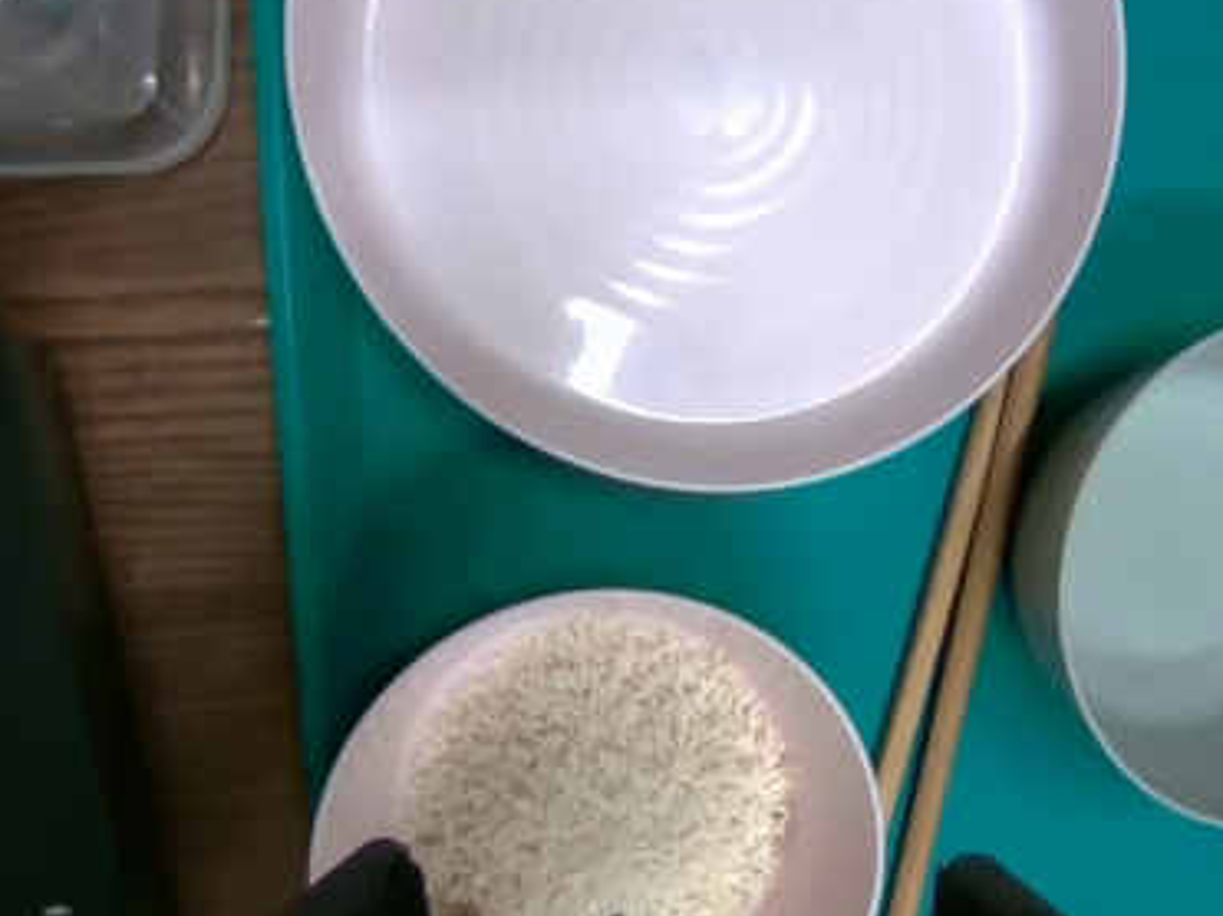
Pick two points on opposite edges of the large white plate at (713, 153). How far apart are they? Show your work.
Real size: about 17.4 cm
Opposite edges: (324, 207), (1099, 207)
Size in the image = 1099 - 324 = 775 px
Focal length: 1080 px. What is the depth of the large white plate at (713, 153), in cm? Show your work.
Depth = focal length * real size / size in the image = 1080 * 17.4 / 775 = 24.2 cm
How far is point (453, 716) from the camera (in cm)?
25.2
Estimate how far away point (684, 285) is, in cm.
25.3
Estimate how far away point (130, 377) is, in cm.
24.1
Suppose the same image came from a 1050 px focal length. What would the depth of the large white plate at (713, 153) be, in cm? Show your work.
Depth = focal length * real size / size in the image = 1050 * 17.4 / 775 = 23.6 cm
